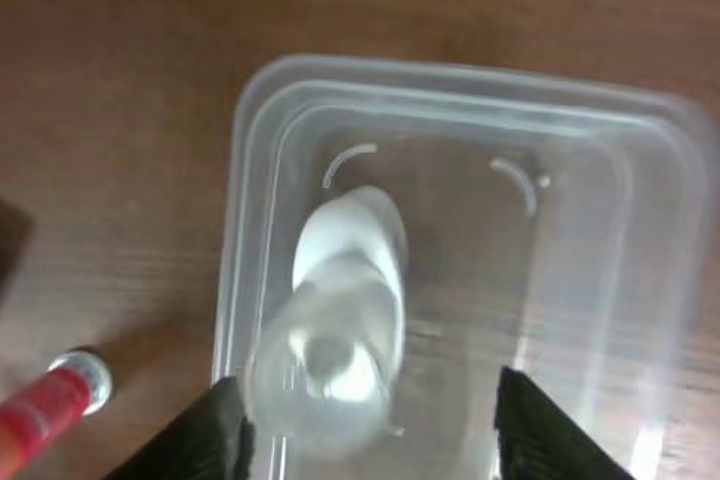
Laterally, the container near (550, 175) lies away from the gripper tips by 95 millimeters to the right.
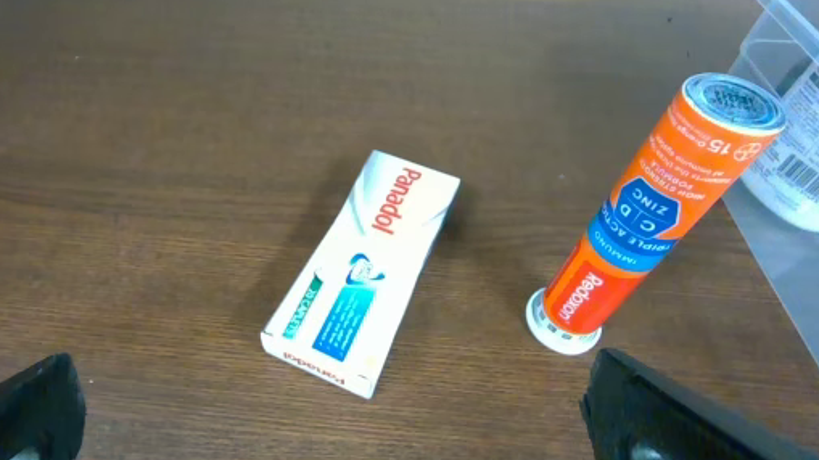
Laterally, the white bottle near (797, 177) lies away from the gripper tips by 234 millimeters to the right.
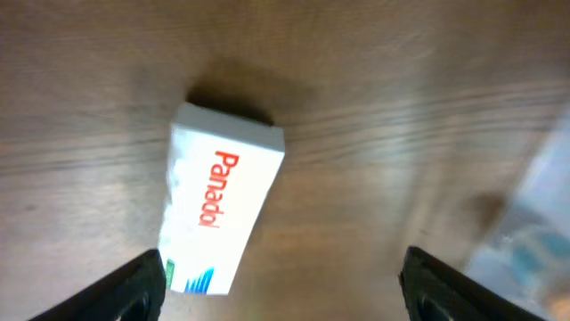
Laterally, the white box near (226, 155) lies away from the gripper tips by 25 millimeters to the left.
